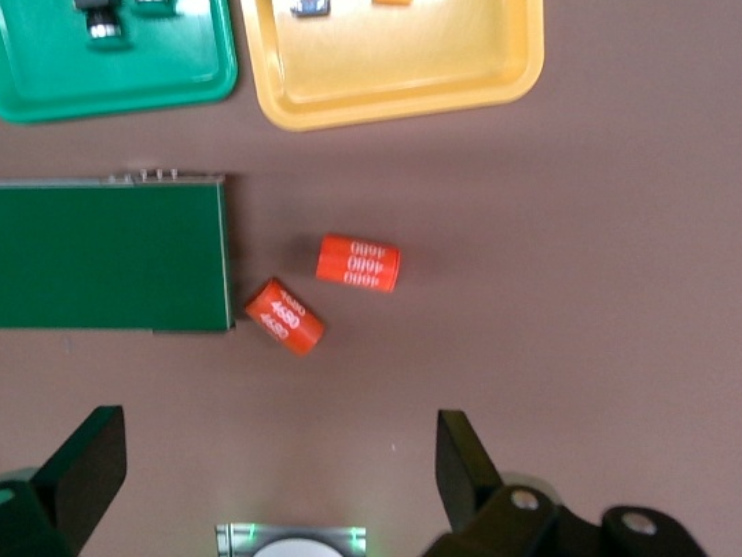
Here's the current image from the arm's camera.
- Is the orange numbered cylinder located at (272, 308) less than 20 cm away from the gripper tips or not?
= no
